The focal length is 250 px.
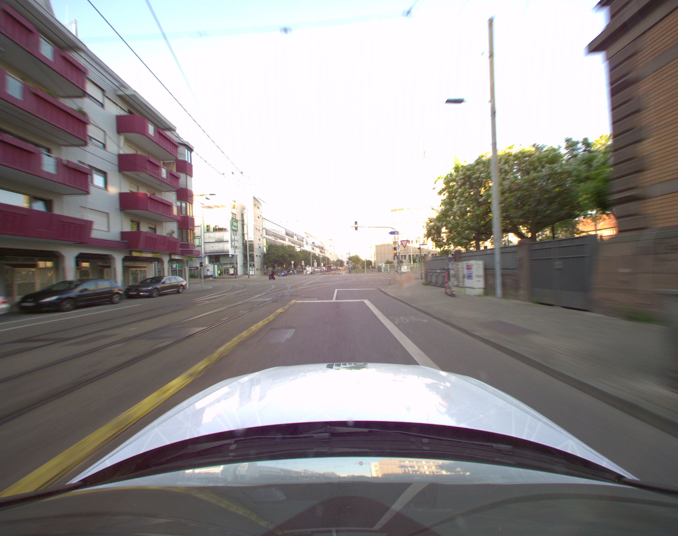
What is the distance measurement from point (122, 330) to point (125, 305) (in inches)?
386

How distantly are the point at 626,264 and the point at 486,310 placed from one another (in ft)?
10.1

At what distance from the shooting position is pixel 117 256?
17799mm

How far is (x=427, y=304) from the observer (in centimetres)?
968

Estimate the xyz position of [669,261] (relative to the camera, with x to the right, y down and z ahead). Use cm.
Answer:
(586, -8, 456)

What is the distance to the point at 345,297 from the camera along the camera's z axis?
1354cm

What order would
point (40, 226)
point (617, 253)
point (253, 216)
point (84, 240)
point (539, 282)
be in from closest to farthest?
point (617, 253), point (539, 282), point (40, 226), point (84, 240), point (253, 216)

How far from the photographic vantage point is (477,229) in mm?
20698

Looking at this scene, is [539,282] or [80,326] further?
[80,326]

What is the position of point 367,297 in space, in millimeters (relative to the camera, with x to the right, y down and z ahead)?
(1219, 1605, 13238)

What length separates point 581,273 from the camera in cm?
629

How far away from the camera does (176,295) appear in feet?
64.1

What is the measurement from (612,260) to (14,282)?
88.6 feet

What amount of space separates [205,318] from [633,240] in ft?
36.9

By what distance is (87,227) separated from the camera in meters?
14.2

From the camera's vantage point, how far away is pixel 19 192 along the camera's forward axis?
12.4 m

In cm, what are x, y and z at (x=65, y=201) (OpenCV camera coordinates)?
(-1590, -365, 1451)

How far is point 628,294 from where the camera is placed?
5.17 metres

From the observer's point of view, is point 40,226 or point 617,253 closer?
point 617,253

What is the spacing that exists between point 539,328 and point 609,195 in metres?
3.37

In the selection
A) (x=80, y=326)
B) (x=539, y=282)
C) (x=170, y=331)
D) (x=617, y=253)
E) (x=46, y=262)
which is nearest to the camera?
(x=617, y=253)

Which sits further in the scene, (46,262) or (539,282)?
(46,262)

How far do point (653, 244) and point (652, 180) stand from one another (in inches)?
49.8
